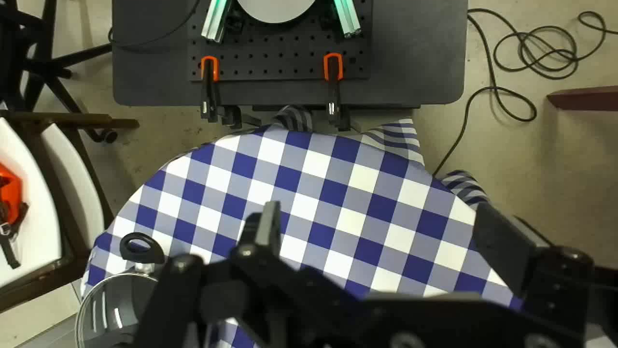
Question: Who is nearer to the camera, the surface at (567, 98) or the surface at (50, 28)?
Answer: the surface at (567, 98)

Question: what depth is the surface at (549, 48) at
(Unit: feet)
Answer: around 4.2 feet

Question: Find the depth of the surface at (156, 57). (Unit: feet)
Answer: around 2.3 feet

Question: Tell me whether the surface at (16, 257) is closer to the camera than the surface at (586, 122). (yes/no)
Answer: yes

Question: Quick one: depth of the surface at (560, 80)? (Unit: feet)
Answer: around 4.2 feet

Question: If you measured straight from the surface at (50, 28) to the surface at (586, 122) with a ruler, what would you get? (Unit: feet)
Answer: around 7.3 feet

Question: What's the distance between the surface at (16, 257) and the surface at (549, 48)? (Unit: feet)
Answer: around 6.2 feet

